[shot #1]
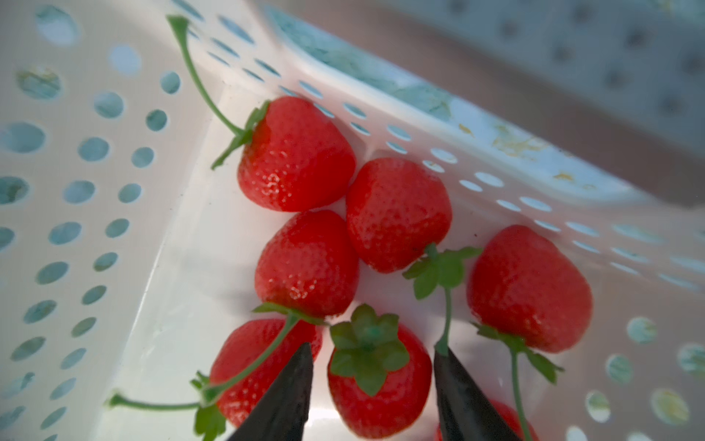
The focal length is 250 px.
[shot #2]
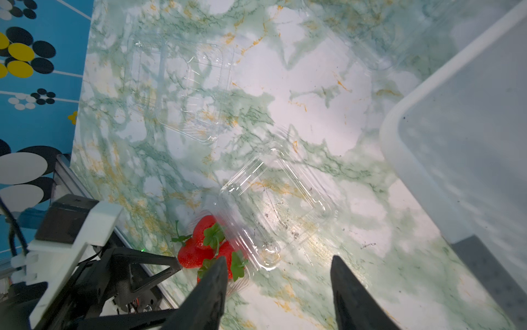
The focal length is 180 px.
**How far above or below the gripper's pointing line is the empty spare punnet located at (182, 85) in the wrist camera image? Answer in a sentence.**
Moving 2.5 in up aligns it.

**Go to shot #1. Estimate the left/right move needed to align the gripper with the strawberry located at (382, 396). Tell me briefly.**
0.2 in to the right, roughly.

